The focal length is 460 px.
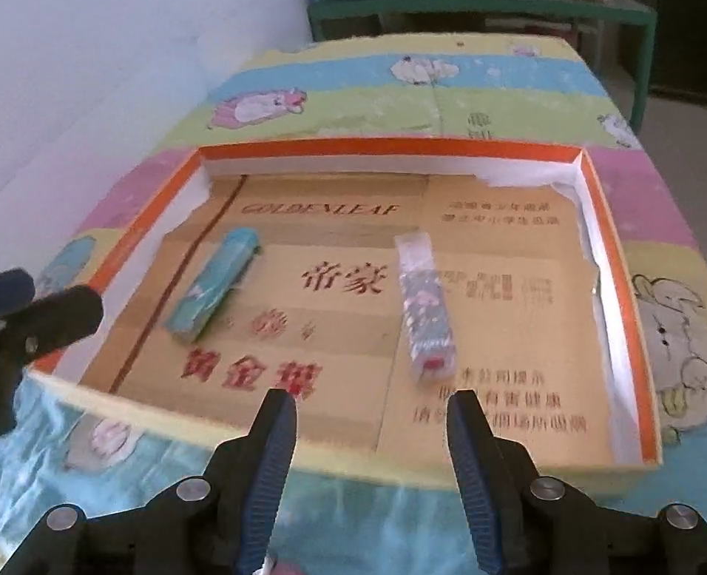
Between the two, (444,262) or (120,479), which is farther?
(444,262)

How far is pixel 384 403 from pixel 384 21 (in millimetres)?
1759

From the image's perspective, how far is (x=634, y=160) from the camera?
1.050 feet

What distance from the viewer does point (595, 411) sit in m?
0.18

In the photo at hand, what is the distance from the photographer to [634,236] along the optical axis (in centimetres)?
25.7

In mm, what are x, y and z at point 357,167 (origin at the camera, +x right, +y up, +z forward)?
(3, 89, 332)

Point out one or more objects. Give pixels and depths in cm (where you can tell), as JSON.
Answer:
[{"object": "patterned clear-ended lighter", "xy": [424, 306]}, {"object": "teal lighter", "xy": [214, 291], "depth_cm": 25.2}, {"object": "shallow orange-rimmed cardboard box", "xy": [613, 253], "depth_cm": 21.1}]

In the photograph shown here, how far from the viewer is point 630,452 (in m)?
0.15

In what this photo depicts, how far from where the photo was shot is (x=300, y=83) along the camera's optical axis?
518mm

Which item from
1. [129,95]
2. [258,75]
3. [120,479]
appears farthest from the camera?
[258,75]

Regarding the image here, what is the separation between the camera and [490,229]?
272 mm

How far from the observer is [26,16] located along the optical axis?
263 mm

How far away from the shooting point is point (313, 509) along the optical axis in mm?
170

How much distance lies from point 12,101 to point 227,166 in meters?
0.20

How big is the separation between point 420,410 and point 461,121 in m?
0.29

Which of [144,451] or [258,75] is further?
[258,75]

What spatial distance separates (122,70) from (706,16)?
7.025 ft

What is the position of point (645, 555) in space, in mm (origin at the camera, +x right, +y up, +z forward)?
(52, -48, 59)
